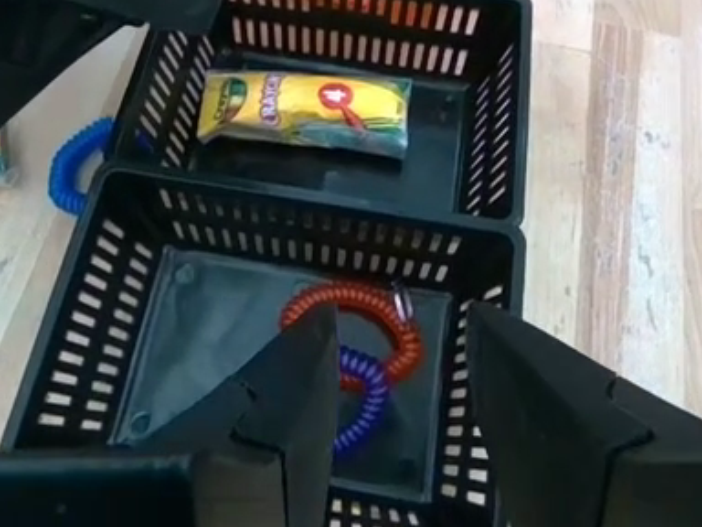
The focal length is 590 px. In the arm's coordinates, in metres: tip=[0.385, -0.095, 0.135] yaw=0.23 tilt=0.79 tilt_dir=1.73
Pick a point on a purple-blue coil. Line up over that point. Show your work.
Purple-blue coil: at (362, 396)
Where the gripper would land: (346, 414)
Gap right in the image ≈ 0.005 m
Gap up in the image ≈ 0.006 m
Image right, in the arm's axes = (cos(yaw), sin(yaw)) = (cos(0.23), sin(0.23)) = (0.974, 0.228)
Image up, in the arm's axes = (-sin(yaw), cos(yaw)) = (-0.228, 0.974)
Move = gap right * image right + gap up * image up = 0.005 * (0.974, 0.228) + 0.006 * (-0.228, 0.974) = (0.004, 0.007) m
Target = tip + move = (0.385, -0.095) + (0.004, 0.007) = (0.389, -0.088) m
Length of the move = sqrt(0.004^2 + 0.007^2) = 0.008 m
Lined up before moving (within 0.02 m)? 0.008 < 0.02, so yes
